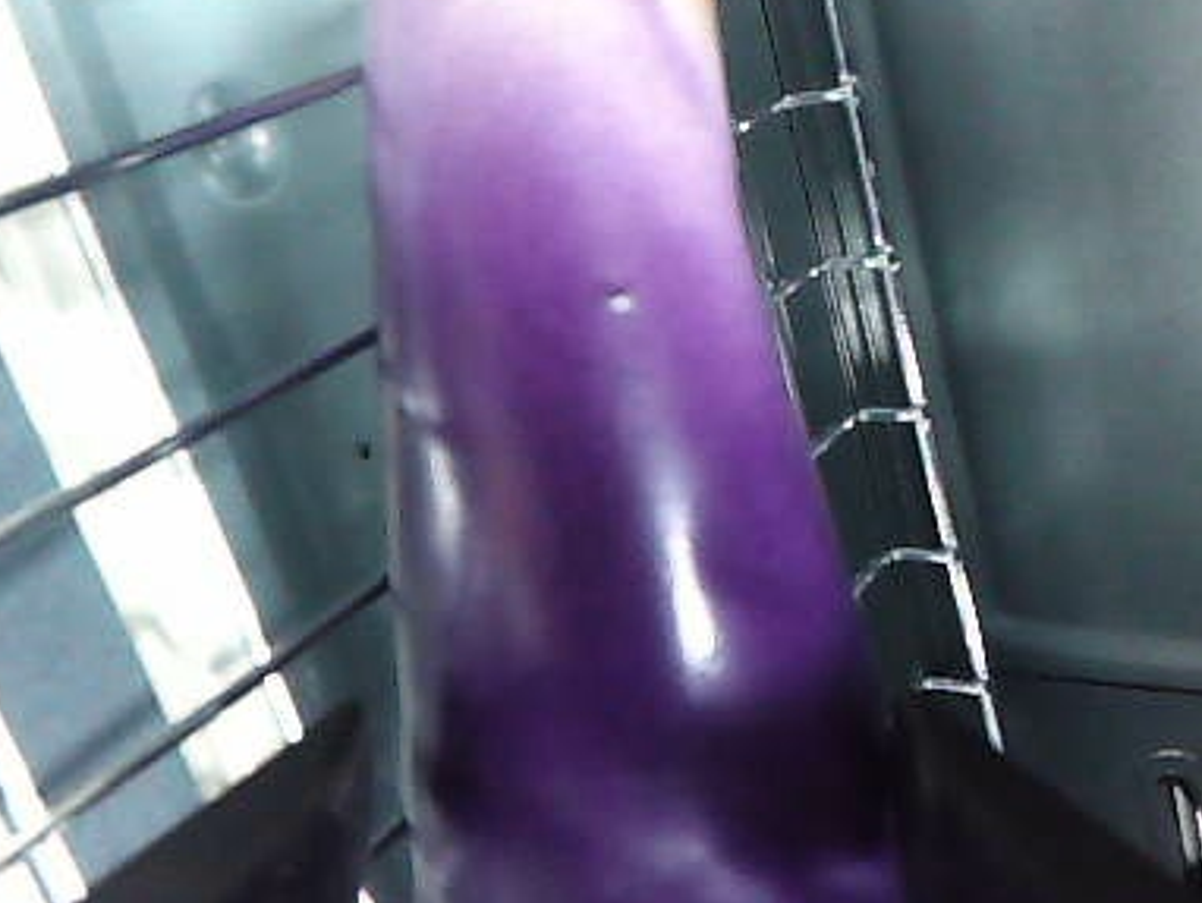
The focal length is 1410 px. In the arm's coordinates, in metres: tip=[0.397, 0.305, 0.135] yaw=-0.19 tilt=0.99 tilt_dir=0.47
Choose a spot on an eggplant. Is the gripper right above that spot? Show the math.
Eggplant: at (605, 539)
Going straight down, the gripper lands at: (640, 745)
Error right in the picture ~ -0.018 m
Error up in the picture ~ 0.017 m
Picture right, in the arm's axes = (cos(yaw), sin(yaw)) = (cos(-0.19), sin(-0.19)) = (0.982, -0.189)
Picture up, in the arm's axes = (-sin(yaw), cos(yaw)) = (0.189, 0.982)
Move = error right * picture right + error up * picture up = -0.018 * (0.982, -0.189) + 0.017 * (0.189, 0.982) = (-0.014, 0.020) m
Goal = tip + move = (0.397, 0.305) + (-0.014, 0.020) = (0.383, 0.325) m
Length of the move = sqrt((-0.014)**2 + 0.020**2) = 0.024 m
Lined up (within 0.02 m)? 0.024 >= 0.02, so no
